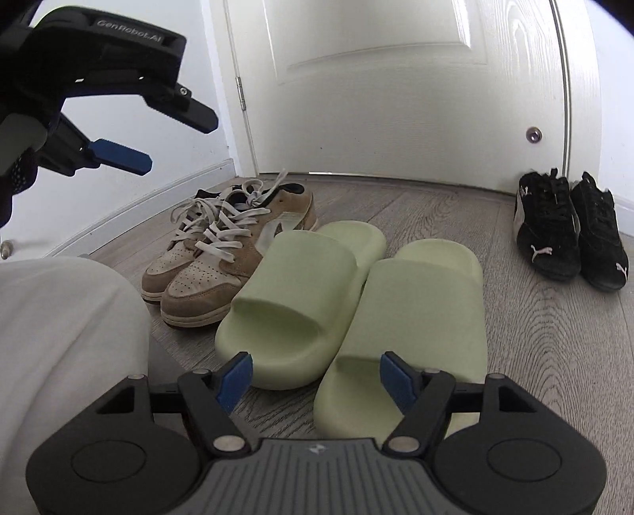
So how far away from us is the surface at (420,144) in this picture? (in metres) Close to 0.560 m.
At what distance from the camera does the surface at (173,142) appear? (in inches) 25.9 in.
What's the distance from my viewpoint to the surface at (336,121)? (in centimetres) It's roughly 63.9 cm from the lens.
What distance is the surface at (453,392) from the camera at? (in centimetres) I'd estimate 7.8 cm.
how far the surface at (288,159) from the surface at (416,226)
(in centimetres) Just about 47.9 cm.
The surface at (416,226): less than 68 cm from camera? yes
